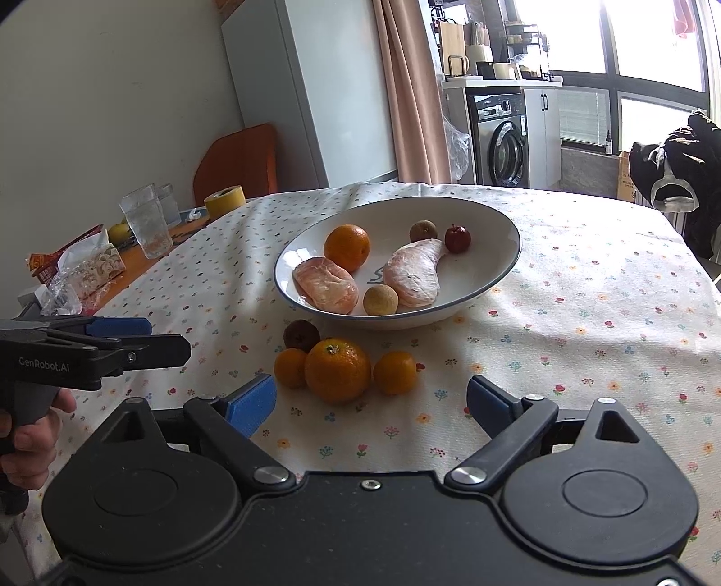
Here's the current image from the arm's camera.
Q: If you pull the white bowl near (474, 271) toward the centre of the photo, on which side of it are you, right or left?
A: Left
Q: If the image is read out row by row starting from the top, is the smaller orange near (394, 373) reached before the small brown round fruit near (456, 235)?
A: No
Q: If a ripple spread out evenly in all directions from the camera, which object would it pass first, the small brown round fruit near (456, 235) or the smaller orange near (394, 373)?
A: The smaller orange
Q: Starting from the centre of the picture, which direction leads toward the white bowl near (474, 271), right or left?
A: Right
